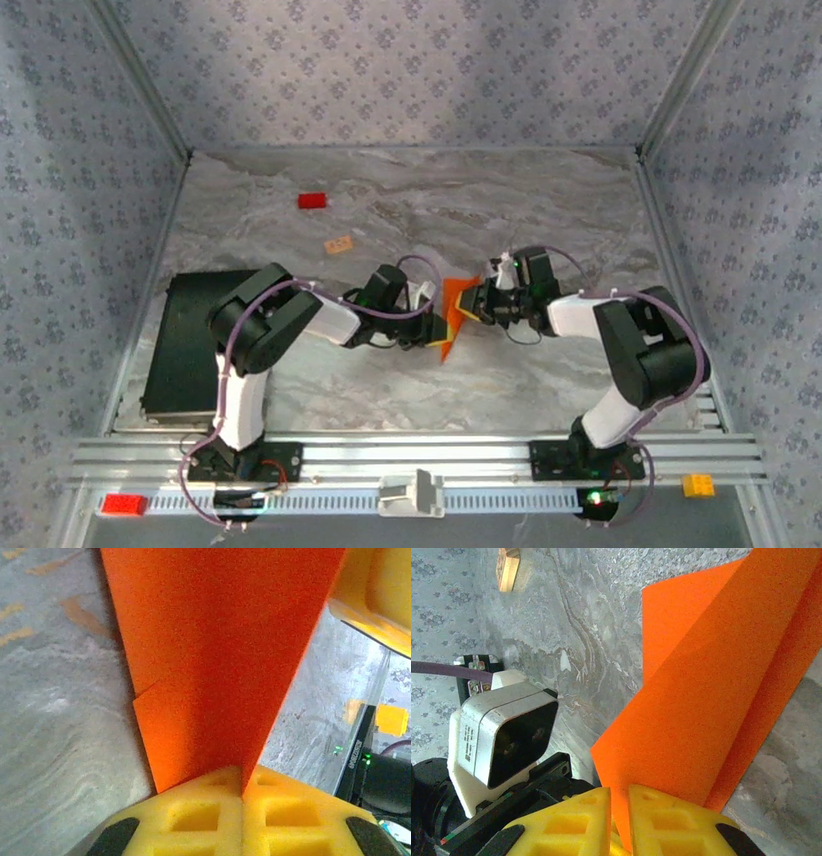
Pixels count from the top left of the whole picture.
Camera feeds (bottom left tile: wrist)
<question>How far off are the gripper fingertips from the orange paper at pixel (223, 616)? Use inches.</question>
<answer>2.1 inches.</answer>
